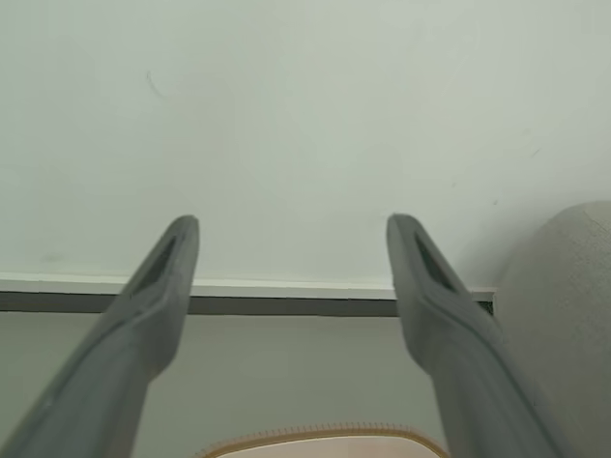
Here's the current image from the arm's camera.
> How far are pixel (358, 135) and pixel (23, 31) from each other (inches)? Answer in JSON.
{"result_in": 16.7}
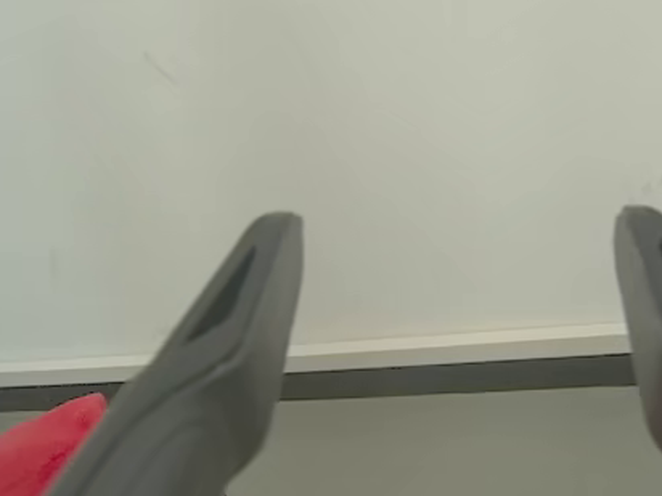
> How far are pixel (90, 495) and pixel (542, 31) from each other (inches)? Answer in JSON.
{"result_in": 19.6}
